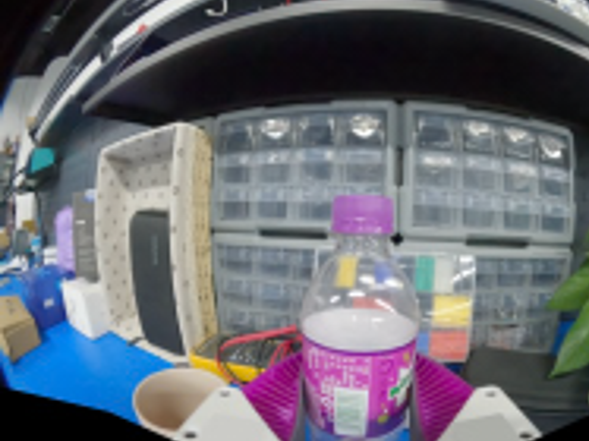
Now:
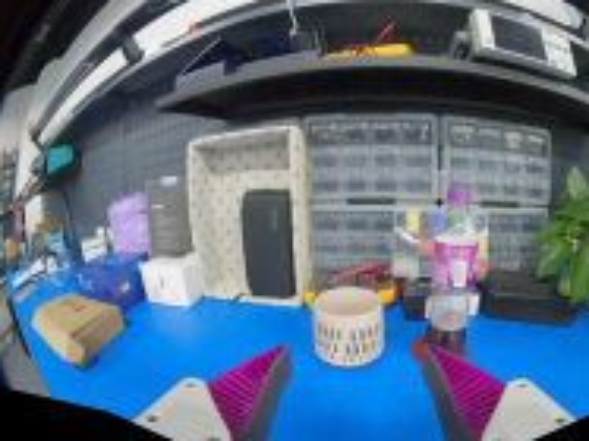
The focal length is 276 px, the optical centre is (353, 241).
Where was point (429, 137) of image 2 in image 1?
[384, 134]
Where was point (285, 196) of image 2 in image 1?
[165, 220]
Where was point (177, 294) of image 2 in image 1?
[83, 322]
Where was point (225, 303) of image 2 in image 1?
[123, 344]
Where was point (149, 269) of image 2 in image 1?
[67, 289]
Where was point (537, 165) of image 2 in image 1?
[556, 180]
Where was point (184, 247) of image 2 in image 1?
[99, 271]
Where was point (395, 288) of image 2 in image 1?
hidden
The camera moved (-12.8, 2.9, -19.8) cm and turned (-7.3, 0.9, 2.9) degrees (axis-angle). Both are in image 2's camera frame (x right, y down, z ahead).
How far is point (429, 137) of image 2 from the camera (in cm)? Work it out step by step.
In image 1: (384, 134)
Lens distortion: too large to triangulate
Depth ≈ 51.7 cm
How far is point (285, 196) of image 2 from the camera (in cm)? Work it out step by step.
In image 1: (165, 220)
Lens distortion: too large to triangulate
Depth ≈ 48.7 cm
